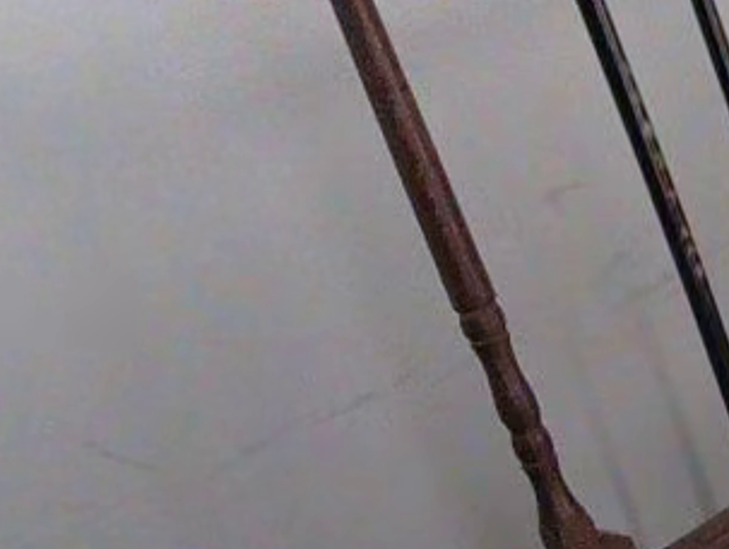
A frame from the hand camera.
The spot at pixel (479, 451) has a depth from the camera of 400 mm.
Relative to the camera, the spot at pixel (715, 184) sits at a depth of 420 mm.
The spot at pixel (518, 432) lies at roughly 269 mm from the camera.
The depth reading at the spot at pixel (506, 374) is 267 mm.
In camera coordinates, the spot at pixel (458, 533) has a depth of 400 mm.
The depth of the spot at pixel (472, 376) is 397 mm.
